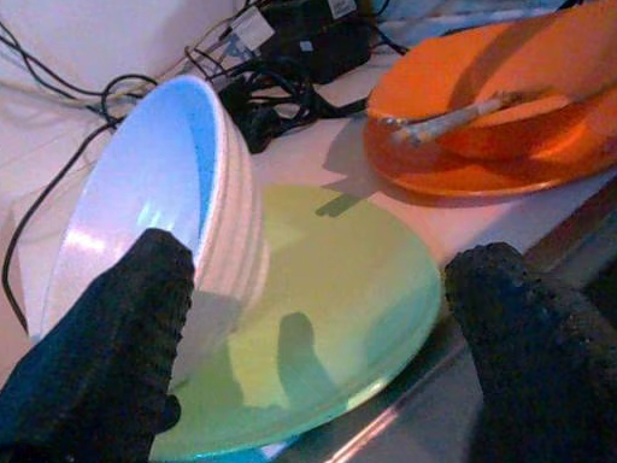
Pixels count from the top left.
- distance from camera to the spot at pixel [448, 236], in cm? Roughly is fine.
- 30 centimetres
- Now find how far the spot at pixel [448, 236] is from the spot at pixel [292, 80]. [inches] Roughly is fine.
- 14 inches
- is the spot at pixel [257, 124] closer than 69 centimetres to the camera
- yes
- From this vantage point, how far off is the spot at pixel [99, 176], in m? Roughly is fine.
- 0.28 metres
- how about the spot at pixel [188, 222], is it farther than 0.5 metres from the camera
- no
